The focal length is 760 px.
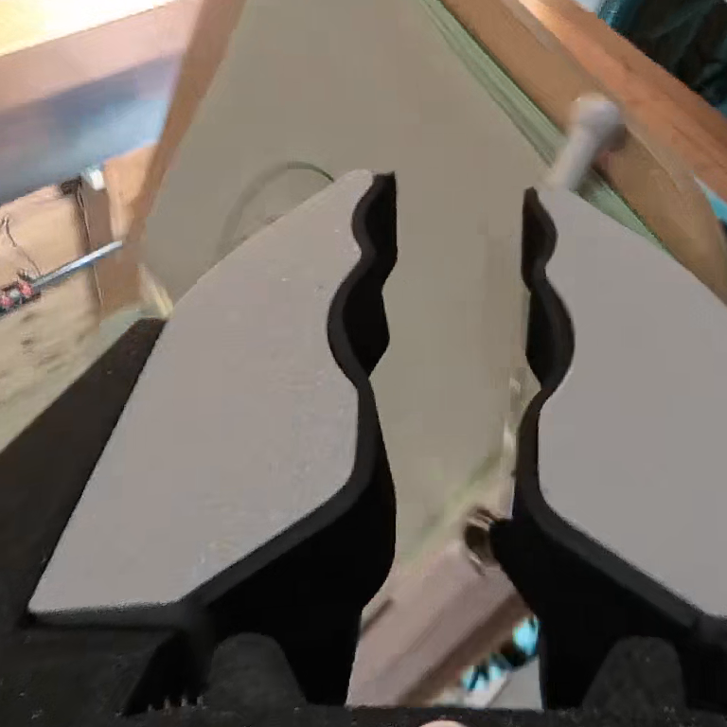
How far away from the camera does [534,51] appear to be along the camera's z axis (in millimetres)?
161

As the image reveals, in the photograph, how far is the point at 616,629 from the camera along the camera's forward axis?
0.230 feet

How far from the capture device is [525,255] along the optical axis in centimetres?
11.8

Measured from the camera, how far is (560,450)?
0.253ft

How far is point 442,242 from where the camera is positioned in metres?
0.197

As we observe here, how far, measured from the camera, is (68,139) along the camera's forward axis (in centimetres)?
225.1
